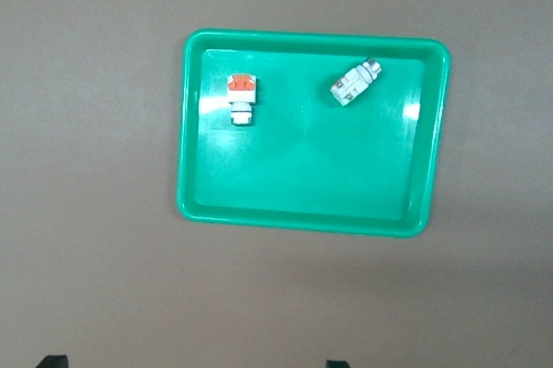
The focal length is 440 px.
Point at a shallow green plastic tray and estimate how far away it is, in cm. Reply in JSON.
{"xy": [319, 165], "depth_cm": 59.6}
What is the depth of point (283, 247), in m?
0.619
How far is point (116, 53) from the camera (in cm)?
59.4
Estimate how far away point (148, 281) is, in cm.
64.4
